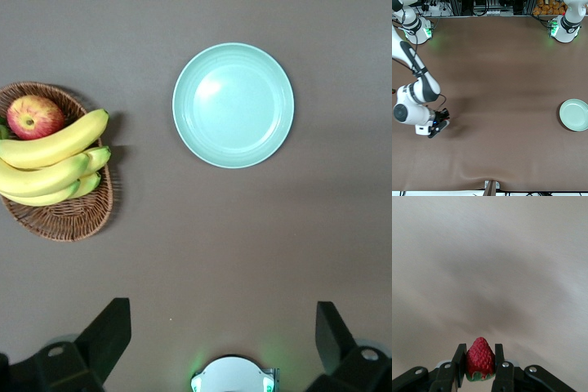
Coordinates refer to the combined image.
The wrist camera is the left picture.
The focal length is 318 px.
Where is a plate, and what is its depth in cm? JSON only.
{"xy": [233, 105], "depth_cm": 53.5}
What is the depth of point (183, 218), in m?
0.605
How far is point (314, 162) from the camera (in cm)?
56.9
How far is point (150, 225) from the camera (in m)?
0.610
